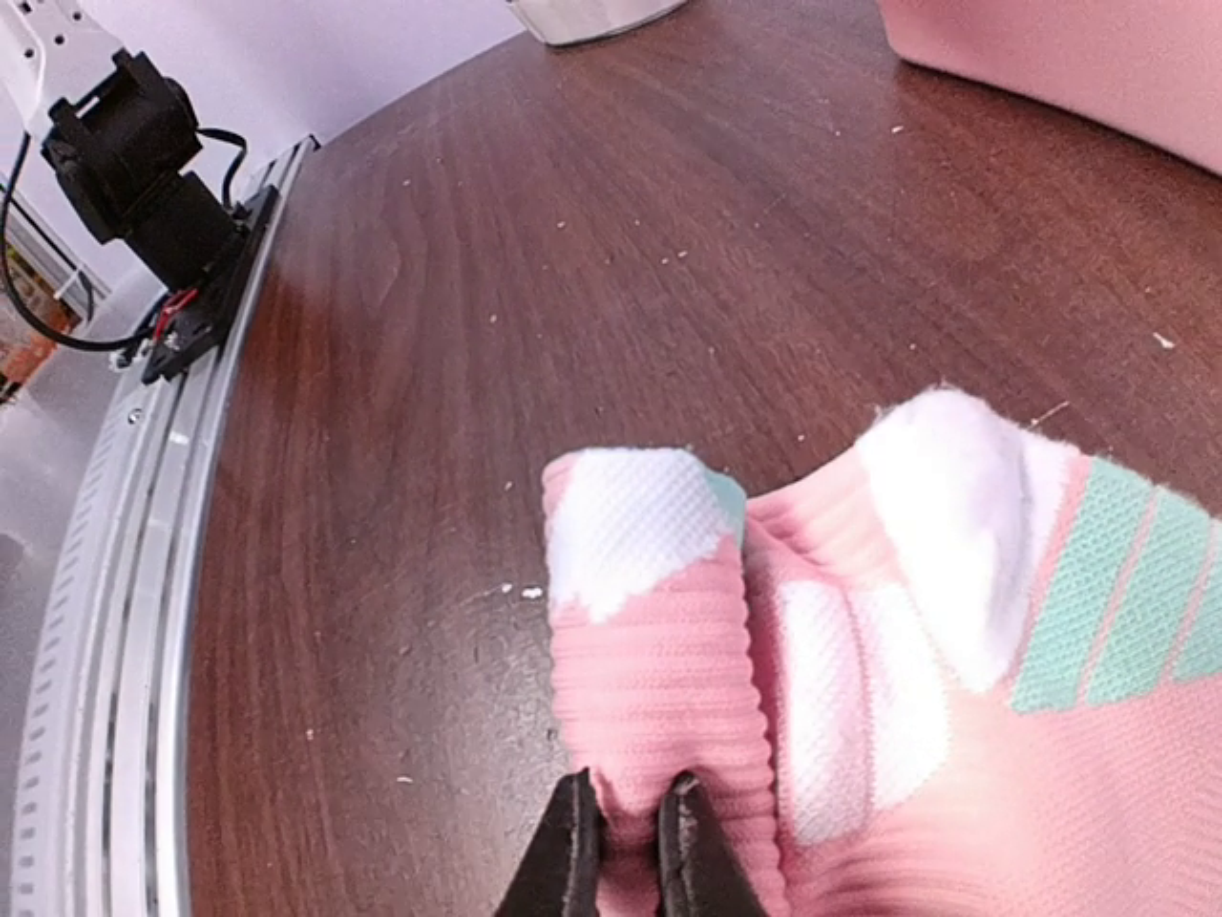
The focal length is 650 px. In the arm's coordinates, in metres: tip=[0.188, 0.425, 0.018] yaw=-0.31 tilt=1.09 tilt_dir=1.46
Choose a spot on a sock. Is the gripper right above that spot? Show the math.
Sock: pixel (978, 650)
Spot straight below the gripper: (631, 801)
Offset right in the image ≈ 0.057 m
Offset up in the image ≈ 0.015 m
Image right, in the arm's axes = (cos(yaw), sin(yaw)) = (cos(-0.31), sin(-0.31)) = (0.952, -0.305)
Image up, in the arm's axes = (-sin(yaw), cos(yaw)) = (0.305, 0.952)
Move = offset right × image right + offset up × image up = 0.057 × (0.952, -0.305) + 0.015 × (0.305, 0.952) = (0.059, -0.003) m
Goal = tip + move = (0.188, 0.425) + (0.059, -0.003) = (0.247, 0.422) m
Distance to move = √(0.059² + (-0.003)²) = 0.059 m
Lined up (within 0.02 m)? 0.059 ≥ 0.02, so no
